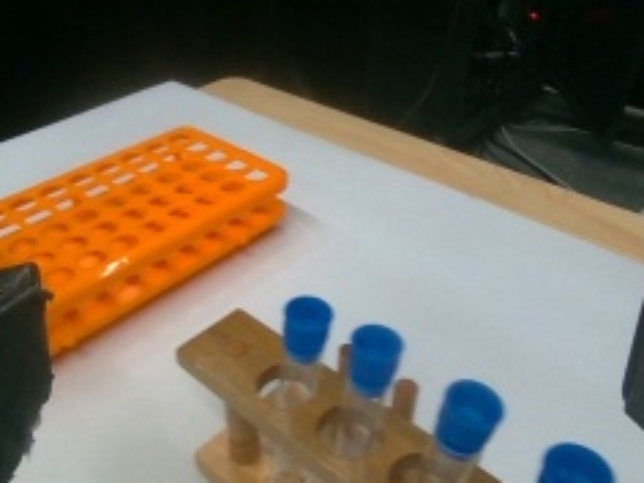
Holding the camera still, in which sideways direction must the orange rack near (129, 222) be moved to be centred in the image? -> right
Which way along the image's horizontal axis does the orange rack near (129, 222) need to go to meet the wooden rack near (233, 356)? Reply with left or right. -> right
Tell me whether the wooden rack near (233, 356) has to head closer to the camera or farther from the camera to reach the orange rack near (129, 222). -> farther
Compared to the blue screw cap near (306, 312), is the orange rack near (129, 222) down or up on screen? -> up
